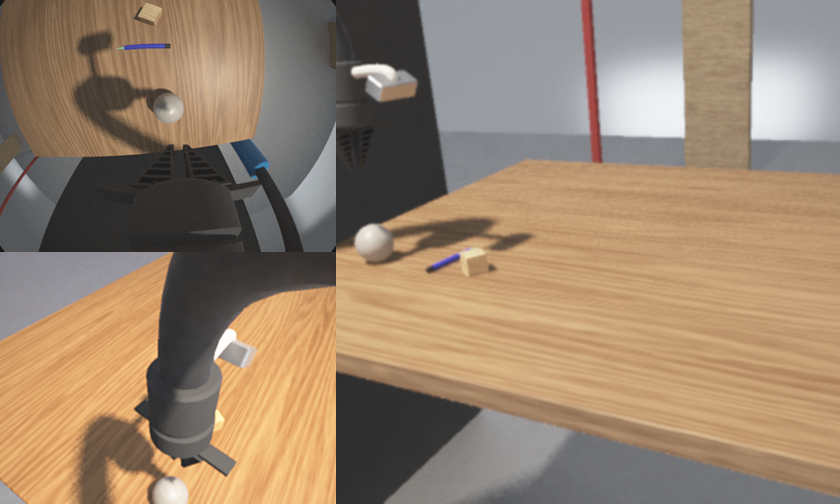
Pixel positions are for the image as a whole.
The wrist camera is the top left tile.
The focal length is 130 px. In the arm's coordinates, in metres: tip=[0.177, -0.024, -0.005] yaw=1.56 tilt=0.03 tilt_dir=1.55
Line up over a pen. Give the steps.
Pen: at (145, 46)
Spot straight below the gripper: (173, 112)
Offset right in the image ≈ -0.048 m
Offset up in the image ≈ 0.111 m
Image right, in the arm's axes = (cos(yaw), sin(yaw)) = (cos(1.56), sin(1.56)) = (0.011, 1.000)
Image up, in the arm's axes = (-sin(yaw), cos(yaw)) = (-1.000, 0.011)
Move = offset right * image right + offset up * image up = -0.048 * (0.011, 1.000) + 0.111 * (-1.000, 0.011) = (-0.112, -0.047) m
Target = tip + move = (0.177, -0.024) + (-0.112, -0.047) = (0.065, -0.071) m
Distance to move = sqrt((-0.112)^2 + (-0.047)^2) = 0.121 m
Lined up before the move (within 0.02 m)? 0.121 >= 0.02, so no
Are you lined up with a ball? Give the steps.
Ball: at (168, 107)
Spot straight below the gripper: (173, 112)
Offset right in the image ≈ -0.008 m
Offset up in the image ≈ 0.008 m
Image right, in the arm's axes = (cos(yaw), sin(yaw)) = (cos(1.56), sin(1.56)) = (0.011, 1.000)
Image up, in the arm's axes = (-sin(yaw), cos(yaw)) = (-1.000, 0.011)
Move = offset right * image right + offset up * image up = -0.008 * (0.011, 1.000) + 0.008 * (-1.000, 0.011) = (-0.008, -0.008) m
Target = tip + move = (0.177, -0.024) + (-0.008, -0.008) = (0.169, -0.032) m
Distance to move = sqrt((-0.008)^2 + (-0.008)^2) = 0.011 m
Lined up (within 0.02 m)? 0.011 < 0.02, so yes
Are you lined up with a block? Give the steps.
Block: at (150, 14)
Spot straight below the gripper: (173, 112)
Offset right in the image ≈ -0.037 m
Offset up in the image ≈ 0.168 m
Image right, in the arm's axes = (cos(yaw), sin(yaw)) = (cos(1.56), sin(1.56)) = (0.011, 1.000)
Image up, in the arm's axes = (-sin(yaw), cos(yaw)) = (-1.000, 0.011)
Move = offset right * image right + offset up * image up = -0.037 * (0.011, 1.000) + 0.168 * (-1.000, 0.011) = (-0.168, -0.035) m
Target = tip + move = (0.177, -0.024) + (-0.168, -0.035) = (0.009, -0.059) m
Distance to move = sqrt((-0.168)^2 + (-0.035)^2) = 0.172 m
Lined up (within 0.02 m)? 0.172 >= 0.02, so no
